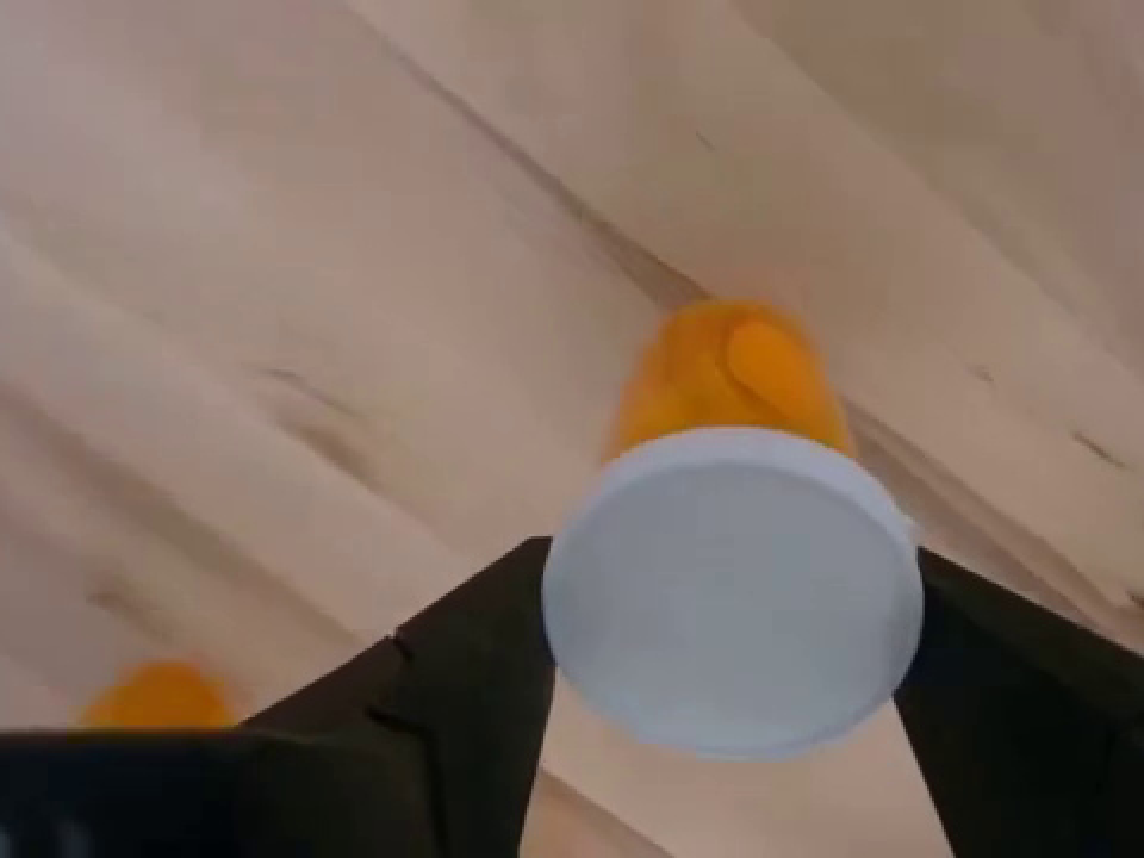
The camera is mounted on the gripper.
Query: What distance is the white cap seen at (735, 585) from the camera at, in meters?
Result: It's roughly 0.087 m from the lens.
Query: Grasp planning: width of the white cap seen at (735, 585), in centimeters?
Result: Maybe 4.3 cm.
